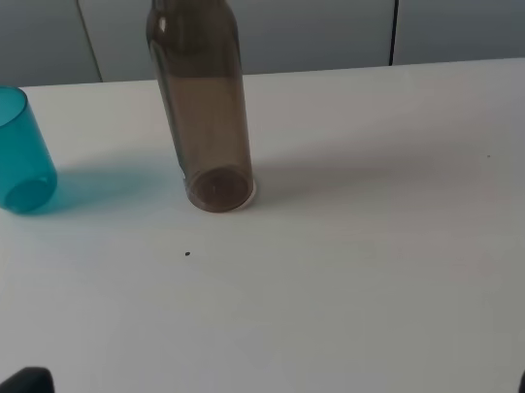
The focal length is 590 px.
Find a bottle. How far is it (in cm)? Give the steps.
Location: (207, 108)
Opposite edges: (165, 108), (244, 100)
Apparent span = √((244 - 165)² + (108 - 100)²) = 79 px
Physical span ≈ 6.1 cm
Distance from the camera = focal length · physical span / apparent span = 590 · 6.1 / 79 = 45.6 cm
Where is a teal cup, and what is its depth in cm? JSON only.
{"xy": [4, 147], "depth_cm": 49.3}
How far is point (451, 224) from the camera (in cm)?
49.6
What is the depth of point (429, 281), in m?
0.456
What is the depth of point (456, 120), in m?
0.594
